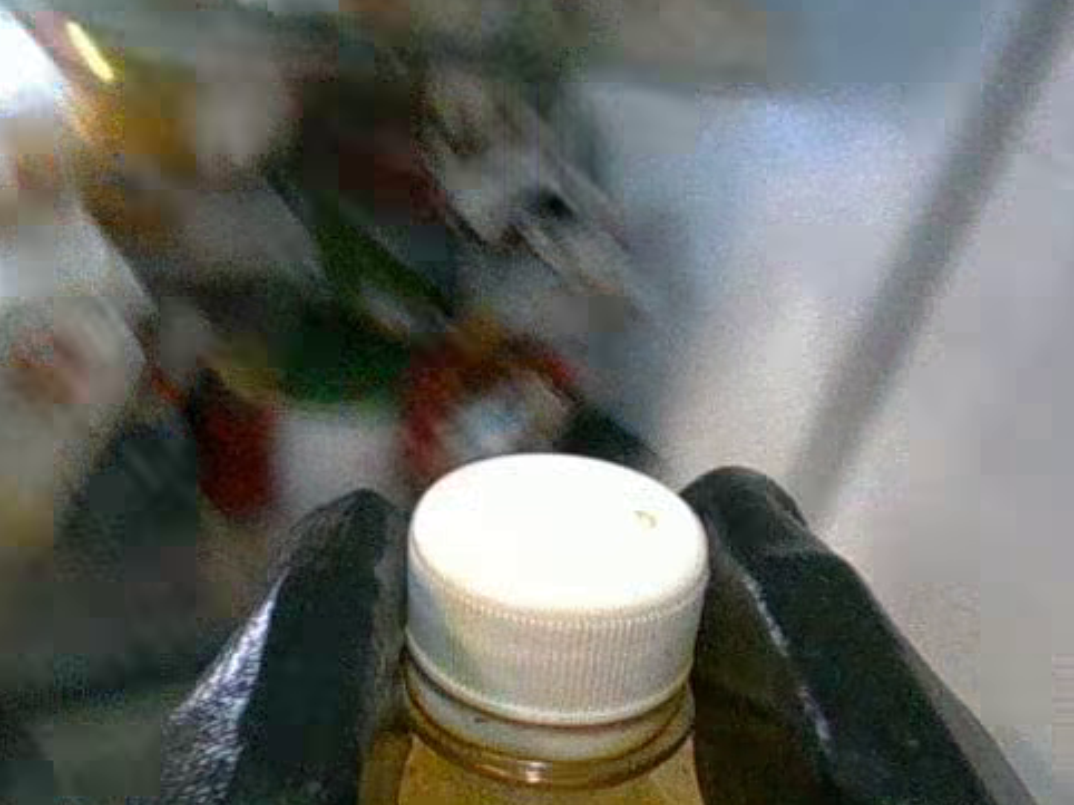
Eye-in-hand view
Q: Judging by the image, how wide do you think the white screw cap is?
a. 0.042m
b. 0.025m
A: b. 0.025m
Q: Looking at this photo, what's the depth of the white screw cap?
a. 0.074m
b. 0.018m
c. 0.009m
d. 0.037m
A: a. 0.074m
